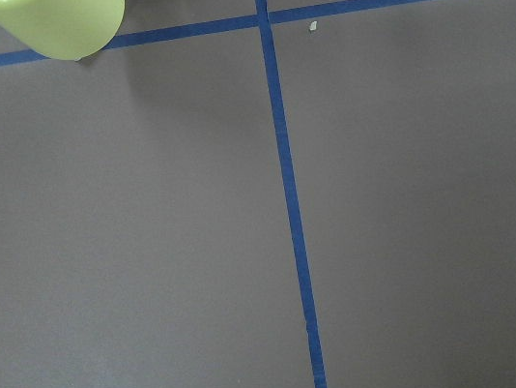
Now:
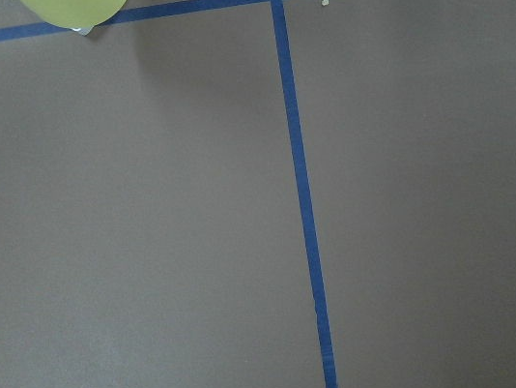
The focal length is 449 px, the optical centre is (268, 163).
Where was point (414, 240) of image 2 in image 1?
[402, 259]
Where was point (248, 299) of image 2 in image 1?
[240, 319]
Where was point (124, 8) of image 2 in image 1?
[115, 36]
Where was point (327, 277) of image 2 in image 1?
[317, 296]
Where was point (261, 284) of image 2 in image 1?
[253, 305]
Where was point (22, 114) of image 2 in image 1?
[16, 139]
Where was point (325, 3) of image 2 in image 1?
[312, 28]
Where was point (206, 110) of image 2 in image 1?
[197, 134]
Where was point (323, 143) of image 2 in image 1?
[312, 165]
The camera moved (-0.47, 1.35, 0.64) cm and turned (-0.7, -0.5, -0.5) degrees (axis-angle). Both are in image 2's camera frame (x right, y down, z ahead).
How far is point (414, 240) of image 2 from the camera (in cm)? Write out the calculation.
Match in image 1: (402, 259)
Lens distortion: small
Corrected for the turn = (402, 259) rotated by (0.7, 0.5, 0.5) degrees = (405, 255)
Disparity in y = 255 − 240 = 15 px
Pixels from centre = 255 − 163 = 92 px
Depth = (focal length × move down − pixels from centre × move ahead) / disparity = (449 × 1.35 − 92 × 0.64) / 15 = (606.15 − 58.88) / 15 = 547.27 / 15 = 36.5 cm
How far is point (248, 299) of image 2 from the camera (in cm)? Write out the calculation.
Match in image 1: (240, 319)
Lens distortion: small
Corrected for the turn = (240, 319) rotated by (0.7, 0.5, 0.5) degrees = (243, 313)
Disparity in y = 313 − 299 = 14 px
Pixels from centre = 313 − 163 = 150 px
Depth = (focal length × move down − pixels from centre × move ahead) / disparity = (449 × 1.35 − 150 × 0.64) / 14 = (606.15 − 96) / 14 = 510.15 / 14 = 36.4 cm
